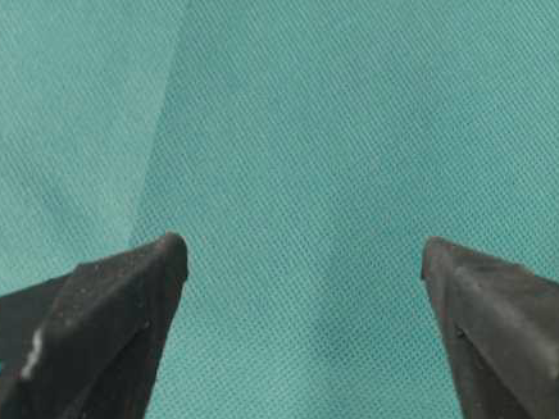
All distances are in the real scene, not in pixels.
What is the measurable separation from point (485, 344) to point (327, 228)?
0.107 m

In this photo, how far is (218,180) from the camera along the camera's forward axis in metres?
0.228

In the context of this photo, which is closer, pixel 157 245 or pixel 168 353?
pixel 157 245

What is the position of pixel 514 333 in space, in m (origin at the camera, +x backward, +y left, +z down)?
(-0.108, -0.031, 0.016)

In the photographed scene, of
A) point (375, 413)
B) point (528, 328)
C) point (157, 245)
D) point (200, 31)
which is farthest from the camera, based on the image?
point (200, 31)

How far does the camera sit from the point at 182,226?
22.5 cm

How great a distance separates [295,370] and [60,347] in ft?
0.424

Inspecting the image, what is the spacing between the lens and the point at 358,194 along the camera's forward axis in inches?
8.95

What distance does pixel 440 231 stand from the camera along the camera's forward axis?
0.226 meters

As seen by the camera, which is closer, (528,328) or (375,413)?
(528,328)

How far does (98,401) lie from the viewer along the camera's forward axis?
4.89 inches

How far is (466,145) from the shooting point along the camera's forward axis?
0.231m

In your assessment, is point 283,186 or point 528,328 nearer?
point 528,328

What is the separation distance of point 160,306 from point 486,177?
0.123 m

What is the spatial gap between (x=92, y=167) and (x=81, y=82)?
0.024 m

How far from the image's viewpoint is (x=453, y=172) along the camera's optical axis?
0.752 ft

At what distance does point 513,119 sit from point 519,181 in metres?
0.018

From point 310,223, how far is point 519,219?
0.058 m

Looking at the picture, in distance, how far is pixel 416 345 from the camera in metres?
0.219

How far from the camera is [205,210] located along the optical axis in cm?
22.6

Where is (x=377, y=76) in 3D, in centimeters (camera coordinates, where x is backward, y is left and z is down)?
(-23.4, -2.8, -3.8)

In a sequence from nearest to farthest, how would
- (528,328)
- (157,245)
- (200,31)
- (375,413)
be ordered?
(528,328), (157,245), (375,413), (200,31)

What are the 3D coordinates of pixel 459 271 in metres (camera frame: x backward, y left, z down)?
(-0.132, -0.029, 0.010)
